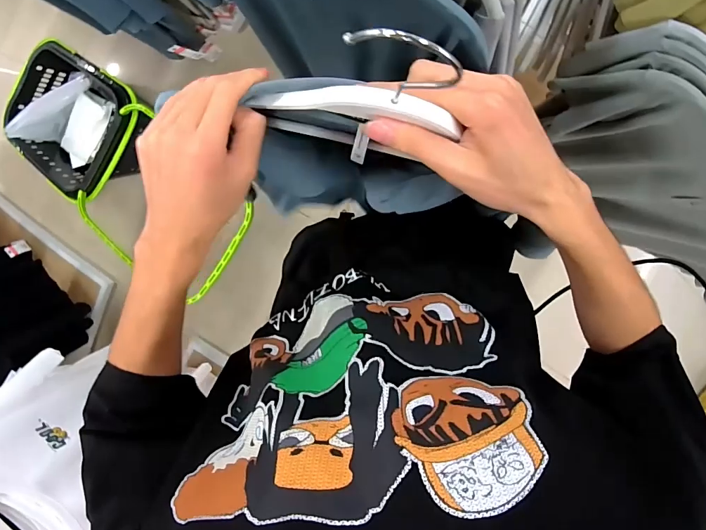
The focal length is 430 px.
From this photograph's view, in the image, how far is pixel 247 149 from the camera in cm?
28.9

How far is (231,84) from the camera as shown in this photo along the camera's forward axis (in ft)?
0.880

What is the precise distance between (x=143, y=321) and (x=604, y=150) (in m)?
0.638

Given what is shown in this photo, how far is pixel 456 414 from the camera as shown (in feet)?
0.827

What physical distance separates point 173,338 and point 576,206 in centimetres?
34.1

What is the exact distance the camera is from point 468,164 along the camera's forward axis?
26.1cm

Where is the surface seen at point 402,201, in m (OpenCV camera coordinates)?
(0.043, -0.054, 0.369)

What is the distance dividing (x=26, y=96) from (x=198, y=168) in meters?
1.294

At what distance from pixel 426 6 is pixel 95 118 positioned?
3.827 ft

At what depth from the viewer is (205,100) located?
0.265 m

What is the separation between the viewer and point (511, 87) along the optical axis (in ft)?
0.796

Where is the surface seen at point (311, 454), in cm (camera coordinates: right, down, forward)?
(-2.2, 11.2, 24.0)

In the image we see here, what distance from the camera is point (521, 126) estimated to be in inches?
9.36

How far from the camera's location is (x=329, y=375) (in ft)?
1.059

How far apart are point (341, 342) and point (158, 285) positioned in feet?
0.491

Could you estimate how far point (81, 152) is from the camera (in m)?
1.134

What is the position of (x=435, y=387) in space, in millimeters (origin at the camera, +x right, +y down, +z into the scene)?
(58, 82, 283)
